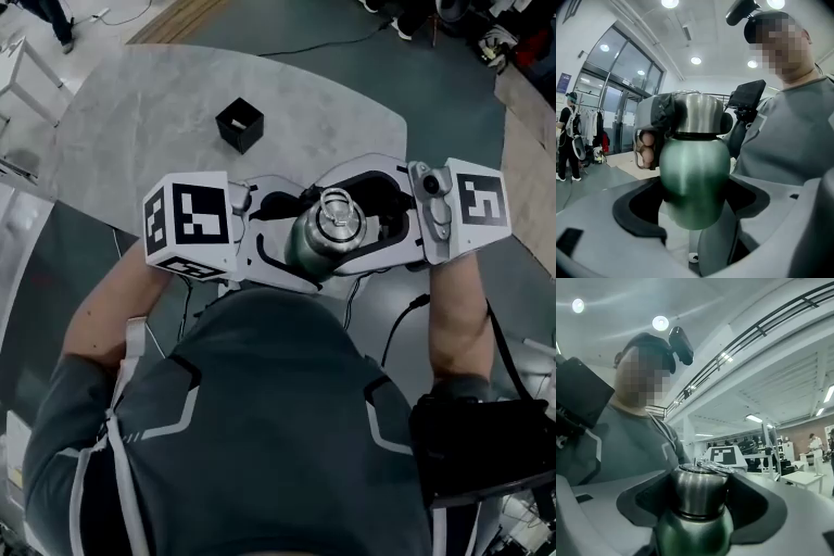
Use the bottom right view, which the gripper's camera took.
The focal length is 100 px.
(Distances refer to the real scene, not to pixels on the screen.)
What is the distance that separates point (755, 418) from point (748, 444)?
1.95 metres

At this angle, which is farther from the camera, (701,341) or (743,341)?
(701,341)

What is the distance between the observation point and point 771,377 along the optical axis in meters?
1.71

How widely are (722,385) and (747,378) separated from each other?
54.7 cm

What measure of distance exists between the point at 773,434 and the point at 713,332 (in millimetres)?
3643

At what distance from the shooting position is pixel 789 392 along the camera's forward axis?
2121mm

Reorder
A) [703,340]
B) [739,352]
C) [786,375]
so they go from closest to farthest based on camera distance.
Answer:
1. [786,375]
2. [739,352]
3. [703,340]

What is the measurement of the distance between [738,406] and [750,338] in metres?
1.96

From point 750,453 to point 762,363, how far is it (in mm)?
1481

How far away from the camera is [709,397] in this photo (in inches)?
91.15

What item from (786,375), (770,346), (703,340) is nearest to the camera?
(770,346)

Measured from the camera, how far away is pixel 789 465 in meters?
1.79

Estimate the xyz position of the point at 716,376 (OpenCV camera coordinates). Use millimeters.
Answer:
(449, -870, 2027)

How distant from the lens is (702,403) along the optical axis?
251.6cm

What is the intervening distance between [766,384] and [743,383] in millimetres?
843

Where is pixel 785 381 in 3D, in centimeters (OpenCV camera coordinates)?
(211.9, -86.5, 176.1)

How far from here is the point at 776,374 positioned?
159.3 centimetres

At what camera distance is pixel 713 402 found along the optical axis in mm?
2348

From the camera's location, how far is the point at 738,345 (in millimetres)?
1948

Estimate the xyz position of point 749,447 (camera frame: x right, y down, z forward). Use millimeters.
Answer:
(932, 522, 1526)

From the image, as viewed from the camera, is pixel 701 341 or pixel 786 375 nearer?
pixel 786 375

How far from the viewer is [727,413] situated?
364.2cm
